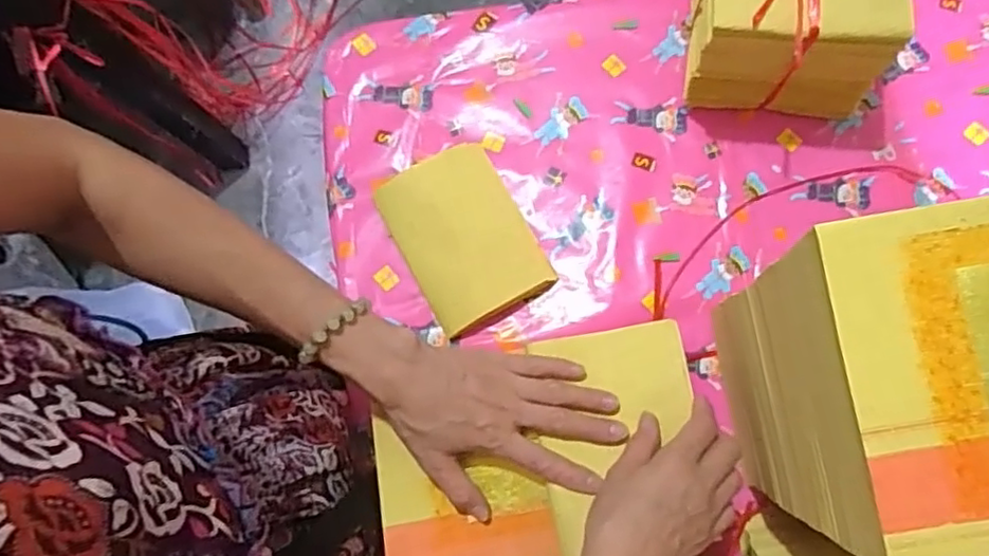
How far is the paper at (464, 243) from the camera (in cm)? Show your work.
Endpoints: (419, 161), (506, 317)
Real span ≈ 17.2 cm
Apparent span = √((506 − 419)² + (317 − 161)²) = 179 px
Focal length ≈ 680 px
Distance from the camera = focal length × real span ÷ apparent span = 680 × 17.2 ÷ 179 = 65.3 cm
